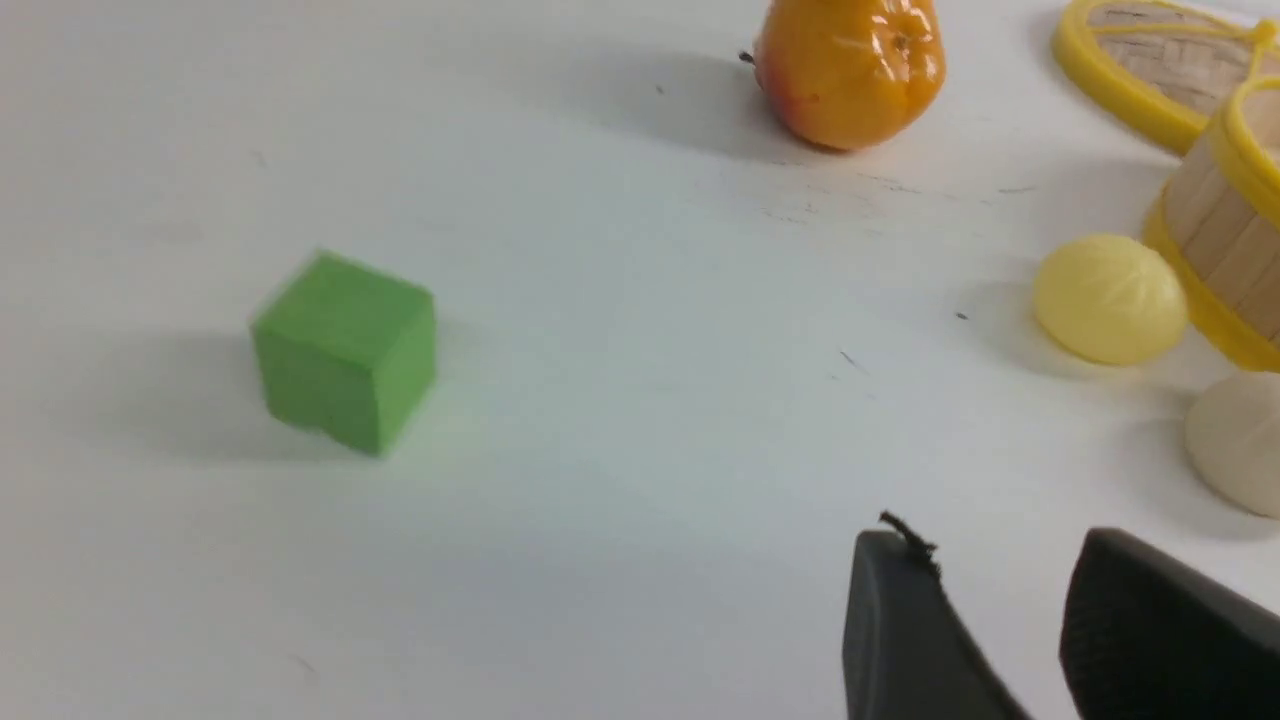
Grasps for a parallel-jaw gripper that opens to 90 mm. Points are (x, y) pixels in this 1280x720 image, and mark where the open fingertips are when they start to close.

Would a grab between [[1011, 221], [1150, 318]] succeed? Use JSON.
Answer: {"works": false, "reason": "finger_hits_object"}

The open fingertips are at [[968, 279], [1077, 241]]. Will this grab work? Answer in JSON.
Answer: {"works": false, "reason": "slips"}

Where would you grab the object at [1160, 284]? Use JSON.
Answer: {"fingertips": [[1033, 265], [1158, 378]]}

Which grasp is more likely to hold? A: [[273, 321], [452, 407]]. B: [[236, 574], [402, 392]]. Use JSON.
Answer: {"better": "A", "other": "finger_hits_object"}

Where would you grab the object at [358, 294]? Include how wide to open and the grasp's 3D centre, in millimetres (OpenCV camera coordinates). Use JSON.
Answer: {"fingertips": [[235, 399], [462, 370]], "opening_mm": 63, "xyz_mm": [-84, 4, 263]}

